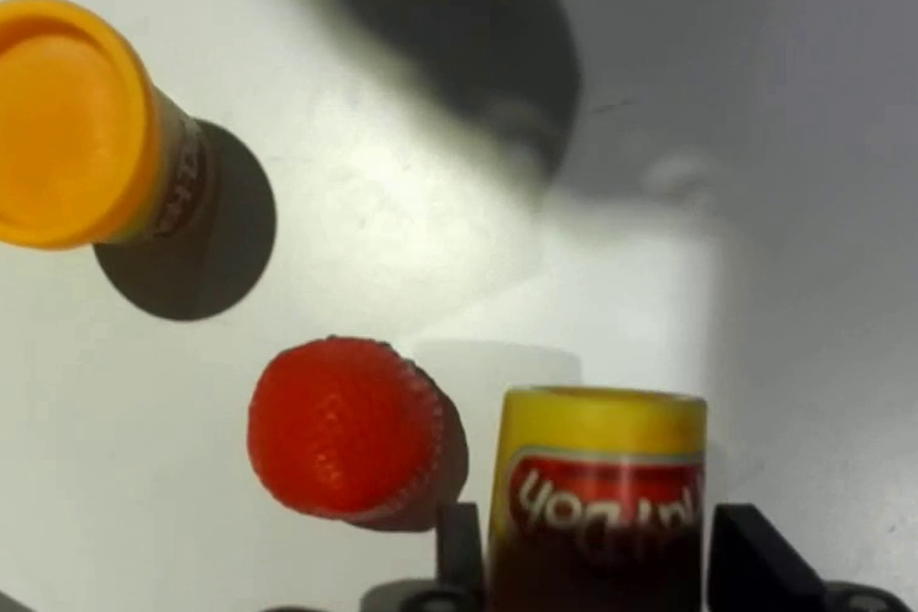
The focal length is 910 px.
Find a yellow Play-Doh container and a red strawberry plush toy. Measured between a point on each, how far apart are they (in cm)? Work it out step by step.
Yellow Play-Doh container: pixel (603, 442), depth ≈ 14.8 cm
Red strawberry plush toy: pixel (346, 425), depth ≈ 18.8 cm
Difference across the image ≈ 4.6 cm
Depth difference = 18.8 − 14.8 = 4.0 cm
Straight-line distance = √(difference across the image² + depth difference²) = √(4.6² + 4.0²) = 6.1 cm
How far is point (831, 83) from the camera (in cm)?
21.3
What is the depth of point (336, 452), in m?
0.188
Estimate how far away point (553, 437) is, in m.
0.151
